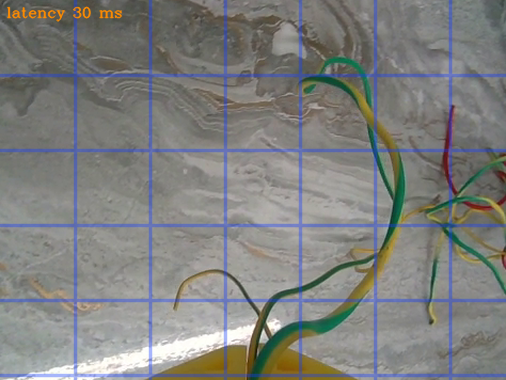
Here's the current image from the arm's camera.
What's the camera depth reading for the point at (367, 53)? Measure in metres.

Approximately 0.25 m.

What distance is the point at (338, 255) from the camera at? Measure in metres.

That's 0.25 m.

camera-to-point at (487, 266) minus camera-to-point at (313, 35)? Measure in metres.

The point at (487, 266) is 0.09 m farther back.

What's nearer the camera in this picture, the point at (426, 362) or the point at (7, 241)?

I'd say the point at (7, 241).

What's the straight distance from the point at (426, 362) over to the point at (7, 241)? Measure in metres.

approx 0.28 m

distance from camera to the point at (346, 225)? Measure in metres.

I'd estimate 0.25 m.

